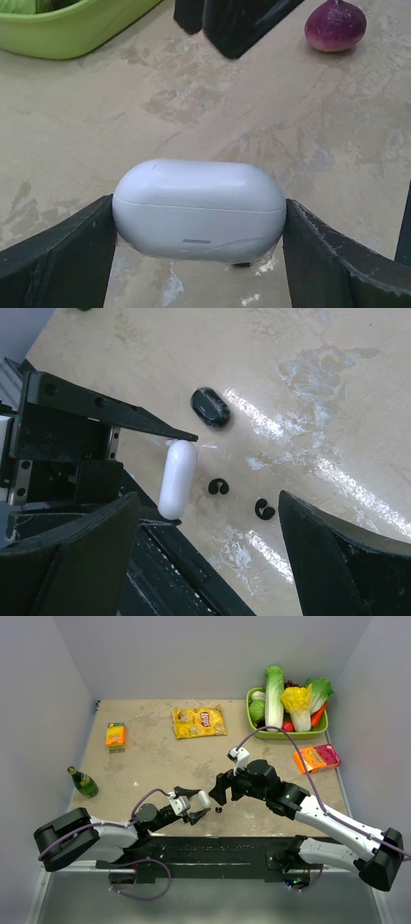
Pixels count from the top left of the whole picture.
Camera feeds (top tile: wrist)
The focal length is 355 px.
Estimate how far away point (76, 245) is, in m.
0.105
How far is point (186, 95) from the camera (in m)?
0.430
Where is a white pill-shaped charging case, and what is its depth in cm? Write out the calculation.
Pixel: (197, 208)
Opposite edges: (111, 200), (286, 220)
Size in the image = √((286 - 111)² + (220 - 200)²) = 176 px
True size ≈ 6.6 cm
Distance = focal length × true size / size in the image = 355 × 6.6 / 176 = 13.3 cm
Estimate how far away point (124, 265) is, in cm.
27.9
